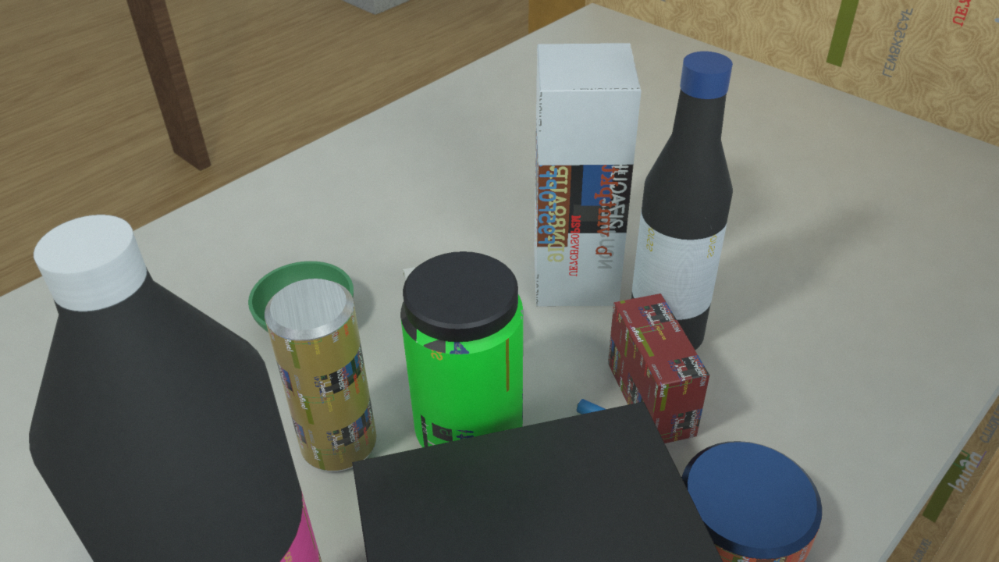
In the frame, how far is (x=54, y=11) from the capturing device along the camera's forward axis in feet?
9.900

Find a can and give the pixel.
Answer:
(754, 502)

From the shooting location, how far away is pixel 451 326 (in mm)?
500

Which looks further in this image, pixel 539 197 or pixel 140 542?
pixel 539 197

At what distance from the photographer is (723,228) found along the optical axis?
1.954 ft

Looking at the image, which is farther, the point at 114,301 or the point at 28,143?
the point at 28,143

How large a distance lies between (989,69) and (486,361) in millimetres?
640

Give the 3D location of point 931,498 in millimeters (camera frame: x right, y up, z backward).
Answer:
(583, -293, -1164)

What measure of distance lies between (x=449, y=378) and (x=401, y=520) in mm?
88

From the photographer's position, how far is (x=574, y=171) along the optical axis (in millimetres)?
619

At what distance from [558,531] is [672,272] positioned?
0.701 feet

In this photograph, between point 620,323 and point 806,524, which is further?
point 620,323

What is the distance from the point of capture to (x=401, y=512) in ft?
1.601

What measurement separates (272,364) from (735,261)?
1.299 feet

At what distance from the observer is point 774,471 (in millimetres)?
539

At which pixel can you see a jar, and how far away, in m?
(463, 346), 0.509 m

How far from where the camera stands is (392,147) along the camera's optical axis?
892mm

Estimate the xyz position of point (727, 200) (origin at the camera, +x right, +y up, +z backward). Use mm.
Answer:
(153, 54, -579)

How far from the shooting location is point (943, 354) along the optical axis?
0.659 m
